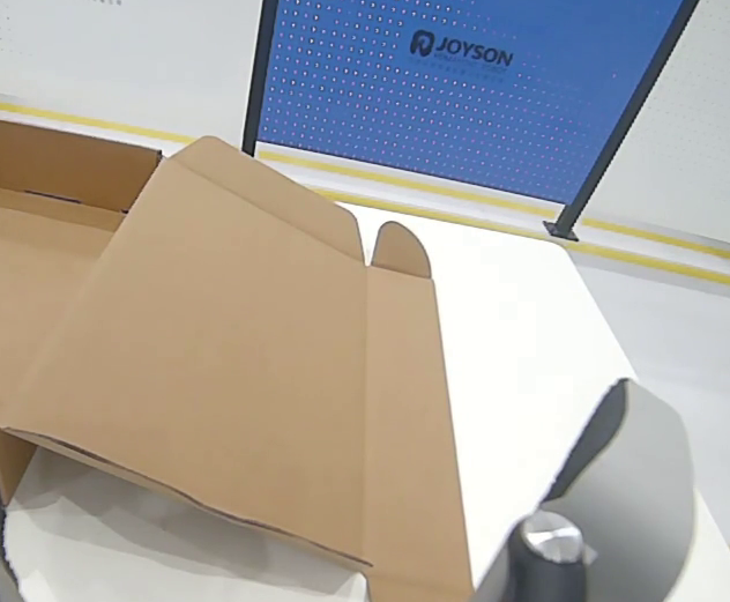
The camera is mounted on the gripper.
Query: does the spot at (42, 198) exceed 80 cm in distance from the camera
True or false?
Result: False
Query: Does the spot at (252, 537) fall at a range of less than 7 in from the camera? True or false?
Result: False
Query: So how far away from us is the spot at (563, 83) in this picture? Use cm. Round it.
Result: 239 cm
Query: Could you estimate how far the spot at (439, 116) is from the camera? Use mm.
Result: 2464 mm
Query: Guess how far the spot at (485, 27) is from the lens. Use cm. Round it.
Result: 227 cm
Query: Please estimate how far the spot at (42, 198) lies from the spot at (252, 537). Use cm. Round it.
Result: 38 cm
